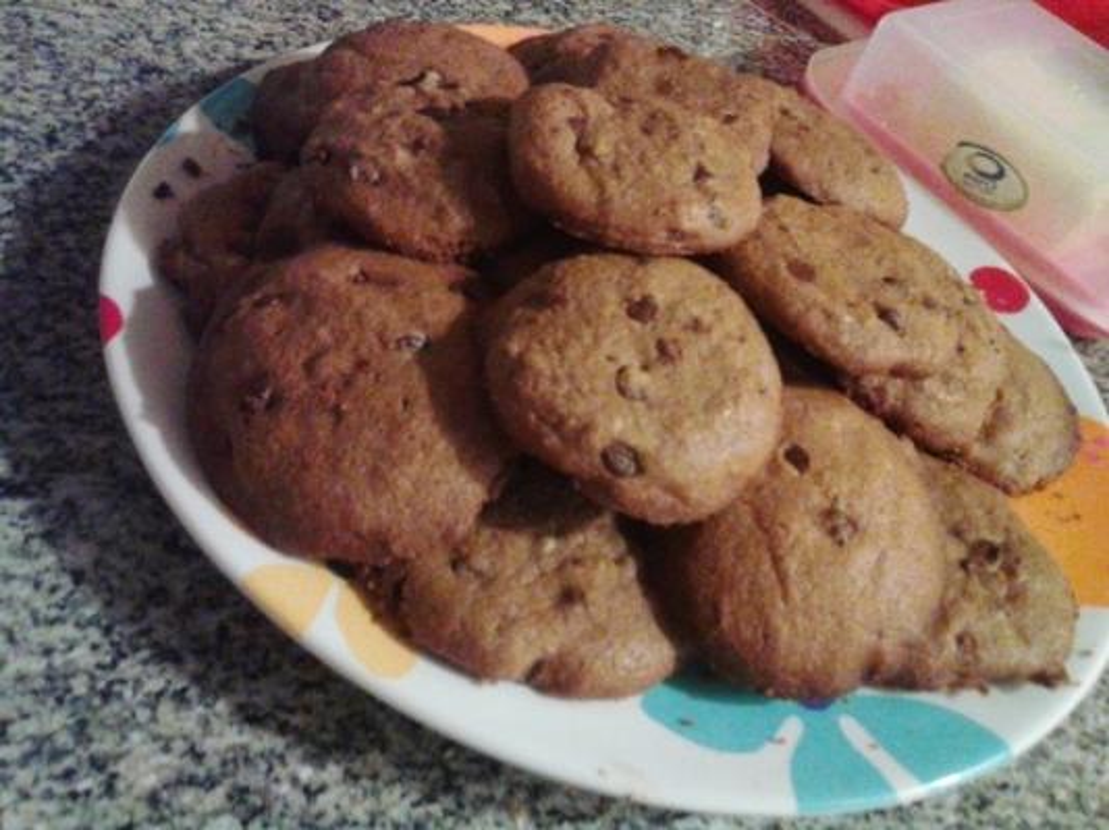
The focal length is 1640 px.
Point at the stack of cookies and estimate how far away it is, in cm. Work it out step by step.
Pixel: (615, 376)
Opposite edges: (198, 196), (1070, 594)
Span in the image = √((1070 - 198)² + (594 - 196)²) = 959 px
Real span ≈ 23.4 cm
Depth = focal length · real span / span in the image = 1640 · 23.4 / 959 = 40.0 cm
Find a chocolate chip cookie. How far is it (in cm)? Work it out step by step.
Pixel: (345, 407)
Opposite edges: (262, 274), (437, 548)
Span in the image = √((437 - 262)² + (548 - 274)²) = 325 px
Real span ≈ 7.7 cm
Depth = focal length · real span / span in the image = 1640 · 7.7 / 325 = 38.9 cm
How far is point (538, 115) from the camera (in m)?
0.411
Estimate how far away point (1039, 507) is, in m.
0.458
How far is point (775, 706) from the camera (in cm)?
38.6
